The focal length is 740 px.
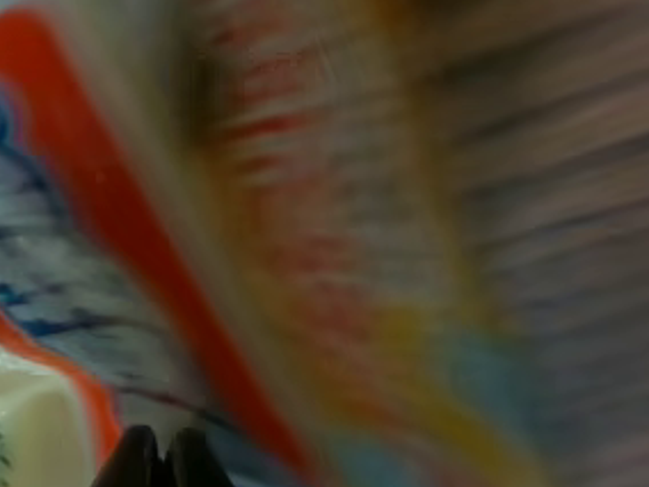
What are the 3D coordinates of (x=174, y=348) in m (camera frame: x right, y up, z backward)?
(-0.023, -0.016, -0.110)

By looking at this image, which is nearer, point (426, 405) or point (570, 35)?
point (570, 35)

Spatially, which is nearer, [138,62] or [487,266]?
[138,62]

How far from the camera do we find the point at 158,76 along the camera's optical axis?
95 mm

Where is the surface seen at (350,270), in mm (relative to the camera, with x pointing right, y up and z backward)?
(3, -4, -113)

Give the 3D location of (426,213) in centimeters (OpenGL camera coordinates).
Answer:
(1.4, 0.4, -11.0)

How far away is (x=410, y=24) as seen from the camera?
0.318 ft

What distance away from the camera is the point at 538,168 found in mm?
108

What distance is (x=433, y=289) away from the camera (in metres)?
0.116

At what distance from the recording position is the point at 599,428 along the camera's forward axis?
13.1 centimetres

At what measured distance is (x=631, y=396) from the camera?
12.9 centimetres

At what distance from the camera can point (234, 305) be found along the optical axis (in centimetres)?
11.0

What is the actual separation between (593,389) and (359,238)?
46mm

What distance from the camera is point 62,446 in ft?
0.376

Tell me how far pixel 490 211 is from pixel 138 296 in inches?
2.02

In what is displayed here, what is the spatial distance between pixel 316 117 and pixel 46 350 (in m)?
0.054

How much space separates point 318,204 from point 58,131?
3.8cm

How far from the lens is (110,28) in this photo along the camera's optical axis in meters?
0.091

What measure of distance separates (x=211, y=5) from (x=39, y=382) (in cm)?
6.4

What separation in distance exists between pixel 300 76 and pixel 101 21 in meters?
0.027
